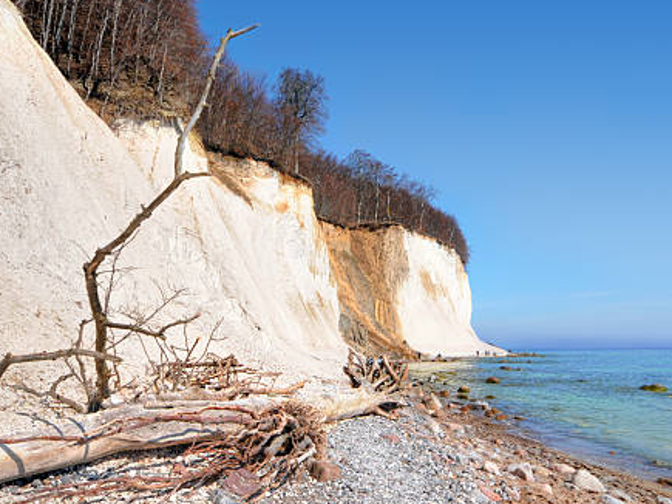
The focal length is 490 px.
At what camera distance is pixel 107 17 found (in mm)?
18262

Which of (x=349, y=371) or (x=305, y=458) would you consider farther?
(x=349, y=371)

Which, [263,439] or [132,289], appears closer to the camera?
[263,439]

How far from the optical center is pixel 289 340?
17826 mm

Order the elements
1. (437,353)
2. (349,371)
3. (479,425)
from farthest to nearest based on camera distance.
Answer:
(437,353) > (479,425) > (349,371)

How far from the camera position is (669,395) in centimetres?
2059

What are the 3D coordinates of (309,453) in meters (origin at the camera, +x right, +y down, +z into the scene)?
(-0.26, 2.08, 5.01)

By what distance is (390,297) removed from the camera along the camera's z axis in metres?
40.1

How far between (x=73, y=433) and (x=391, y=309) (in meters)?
36.3

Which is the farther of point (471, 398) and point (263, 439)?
point (471, 398)

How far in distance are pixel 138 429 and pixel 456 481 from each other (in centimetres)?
353

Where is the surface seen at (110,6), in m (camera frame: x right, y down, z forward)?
(-8.15, -8.90, 19.02)

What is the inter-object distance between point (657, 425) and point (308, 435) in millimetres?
12481

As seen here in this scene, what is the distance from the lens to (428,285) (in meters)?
44.8

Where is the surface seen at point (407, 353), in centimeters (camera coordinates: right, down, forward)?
(500, 708, 3359)

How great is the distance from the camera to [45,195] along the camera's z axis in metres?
10.1

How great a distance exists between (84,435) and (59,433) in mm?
192

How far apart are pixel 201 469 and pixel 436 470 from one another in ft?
9.62

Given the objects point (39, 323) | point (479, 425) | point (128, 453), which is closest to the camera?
point (128, 453)

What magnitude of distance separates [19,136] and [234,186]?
36.9ft

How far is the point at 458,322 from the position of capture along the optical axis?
48358 mm

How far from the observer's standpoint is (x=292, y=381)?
40.3 ft

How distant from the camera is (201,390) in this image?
6.17 m
